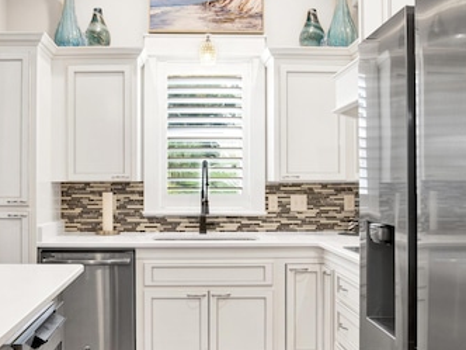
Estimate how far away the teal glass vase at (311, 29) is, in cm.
392.6
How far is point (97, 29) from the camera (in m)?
3.918
